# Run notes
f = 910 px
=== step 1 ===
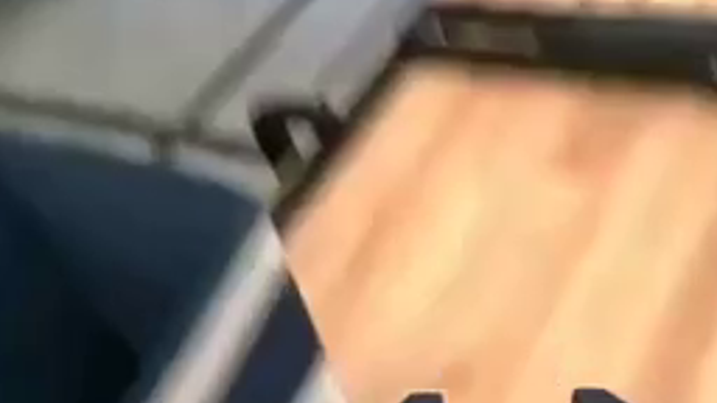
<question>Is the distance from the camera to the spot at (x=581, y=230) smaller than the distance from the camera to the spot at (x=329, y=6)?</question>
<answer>Yes</answer>
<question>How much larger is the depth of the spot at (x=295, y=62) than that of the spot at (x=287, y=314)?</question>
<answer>About 211.8 cm</answer>
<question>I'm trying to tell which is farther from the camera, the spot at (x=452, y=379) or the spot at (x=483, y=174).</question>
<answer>The spot at (x=483, y=174)</answer>
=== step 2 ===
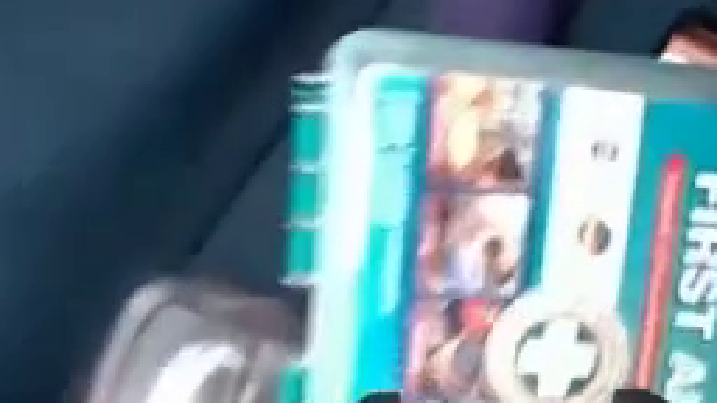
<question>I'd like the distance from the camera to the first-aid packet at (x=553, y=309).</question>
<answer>About 21.3 cm</answer>
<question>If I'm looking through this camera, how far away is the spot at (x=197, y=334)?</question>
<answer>About 27.7 cm</answer>
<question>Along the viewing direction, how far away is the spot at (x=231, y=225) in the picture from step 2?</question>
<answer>About 32.7 cm</answer>
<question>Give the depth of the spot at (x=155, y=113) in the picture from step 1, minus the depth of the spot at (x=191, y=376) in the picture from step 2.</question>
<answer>227.6 cm</answer>
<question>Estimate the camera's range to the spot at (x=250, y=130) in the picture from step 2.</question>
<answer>About 29.8 cm</answer>
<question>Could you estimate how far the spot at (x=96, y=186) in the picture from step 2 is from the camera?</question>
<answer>About 26.6 cm</answer>
